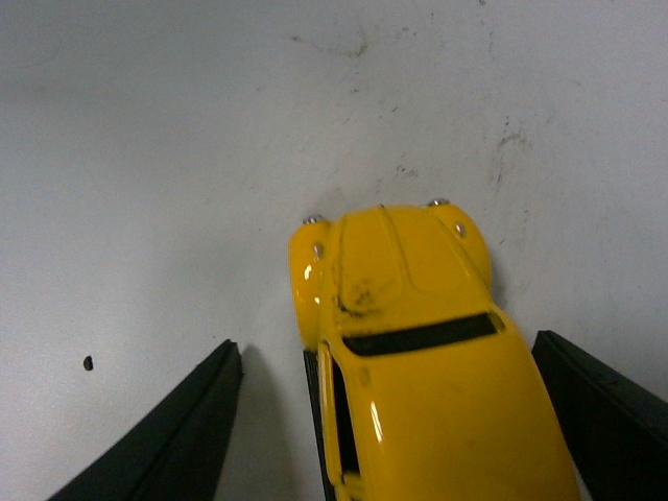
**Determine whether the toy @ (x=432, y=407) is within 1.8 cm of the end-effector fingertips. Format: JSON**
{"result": false}

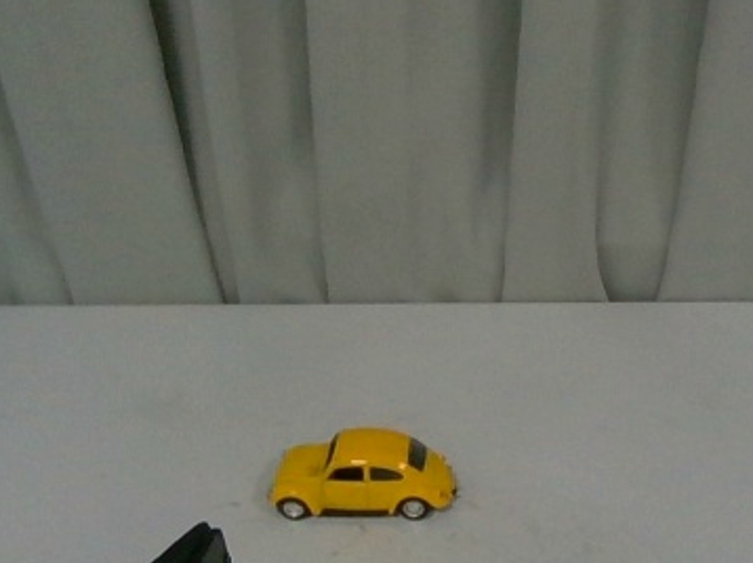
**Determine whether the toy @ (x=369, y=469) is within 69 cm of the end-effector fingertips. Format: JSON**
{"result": true}

